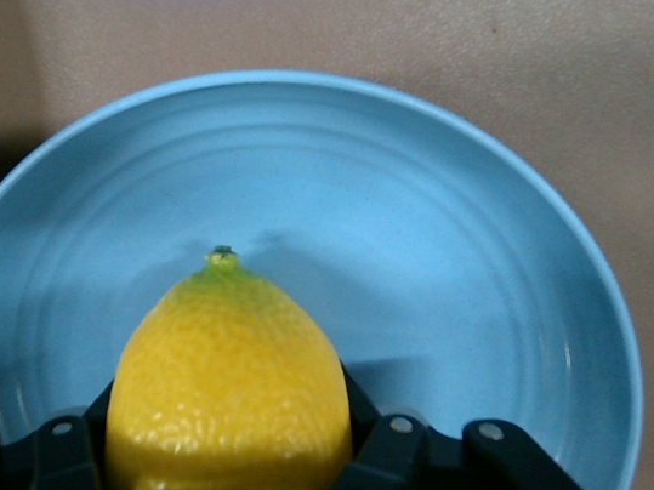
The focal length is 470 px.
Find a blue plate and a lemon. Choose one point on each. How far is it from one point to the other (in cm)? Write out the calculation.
Blue plate: at (460, 271), depth ≈ 13.2 cm
Lemon: at (226, 387), depth ≈ 9.6 cm
Offset across the image ≈ 6.5 cm
Depth offset = 13.2 - 9.6 = 3.6 cm
Total distance = √(offset across the image² + depth offset²) = √(6.5² + 3.6²) = 7.4 cm
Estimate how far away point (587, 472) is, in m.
0.130
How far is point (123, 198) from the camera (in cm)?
13.5
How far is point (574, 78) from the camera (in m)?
0.129
